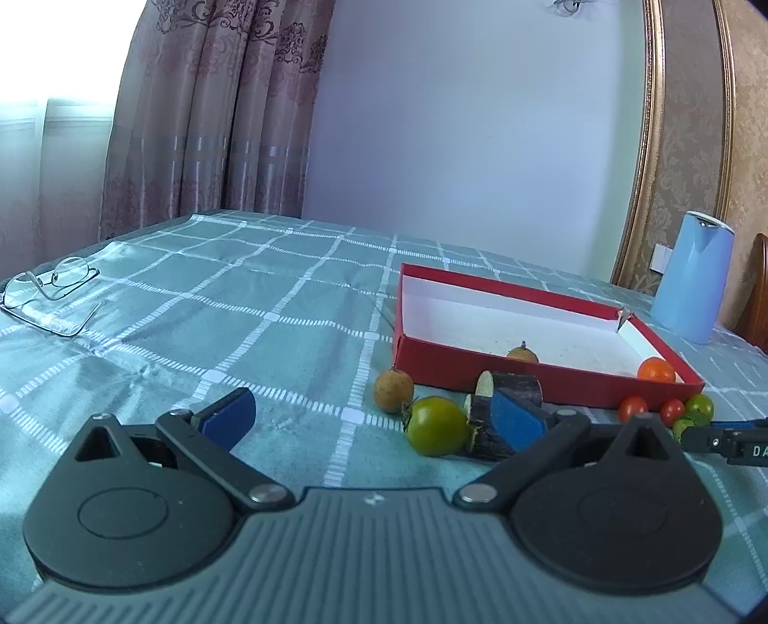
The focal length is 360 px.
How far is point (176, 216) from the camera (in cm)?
82.2
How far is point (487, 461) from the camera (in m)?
0.169
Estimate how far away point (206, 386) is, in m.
0.189
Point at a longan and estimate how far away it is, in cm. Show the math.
Location: (392, 389)
Edges: (383, 412), (403, 371)
Span in the image = √((403 − 383)² + (412 − 371)²) = 46 px
True span ≈ 2.6 cm
Distance = focal length × true span / span in the image = 360 × 2.6 / 46 = 20.3 cm
